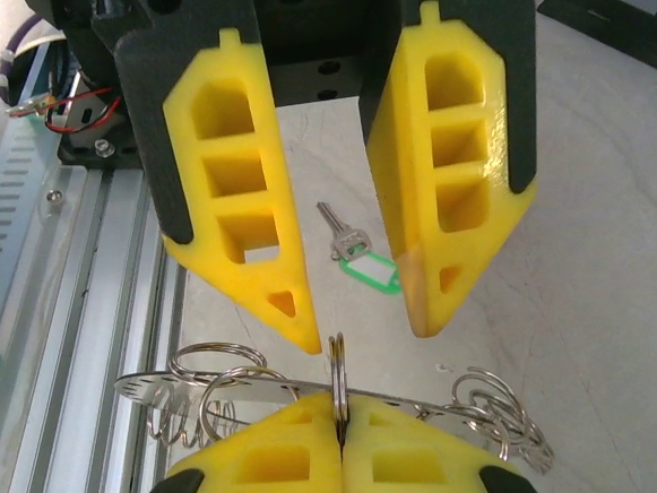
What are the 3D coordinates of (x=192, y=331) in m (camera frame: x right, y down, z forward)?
(-0.085, 0.054, 0.278)

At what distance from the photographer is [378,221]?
0.325 m

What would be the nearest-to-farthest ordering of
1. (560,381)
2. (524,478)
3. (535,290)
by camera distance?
(524,478), (560,381), (535,290)

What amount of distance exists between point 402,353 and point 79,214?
0.796ft

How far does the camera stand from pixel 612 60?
0.430m

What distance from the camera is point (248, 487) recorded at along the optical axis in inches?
2.33

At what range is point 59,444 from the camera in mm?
244

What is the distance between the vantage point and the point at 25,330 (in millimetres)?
272

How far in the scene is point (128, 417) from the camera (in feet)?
0.830

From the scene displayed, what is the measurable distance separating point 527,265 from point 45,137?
376 millimetres

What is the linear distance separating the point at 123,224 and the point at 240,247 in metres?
0.250

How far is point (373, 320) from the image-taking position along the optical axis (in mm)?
289

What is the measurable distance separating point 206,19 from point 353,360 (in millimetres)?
228

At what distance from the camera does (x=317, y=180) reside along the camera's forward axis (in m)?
0.341

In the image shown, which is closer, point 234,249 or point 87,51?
point 234,249

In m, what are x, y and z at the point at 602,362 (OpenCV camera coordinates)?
(0.178, 0.075, 0.283)

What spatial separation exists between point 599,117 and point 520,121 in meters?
0.376

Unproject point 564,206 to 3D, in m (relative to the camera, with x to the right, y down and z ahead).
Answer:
(0.183, -0.031, 0.342)

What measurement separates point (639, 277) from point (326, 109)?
0.893 feet

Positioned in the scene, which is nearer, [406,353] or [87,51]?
[406,353]

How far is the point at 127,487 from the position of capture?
0.235 metres

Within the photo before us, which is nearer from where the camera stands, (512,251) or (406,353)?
(406,353)

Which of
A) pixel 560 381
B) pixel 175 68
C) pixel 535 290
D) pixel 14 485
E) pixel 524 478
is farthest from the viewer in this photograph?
pixel 535 290
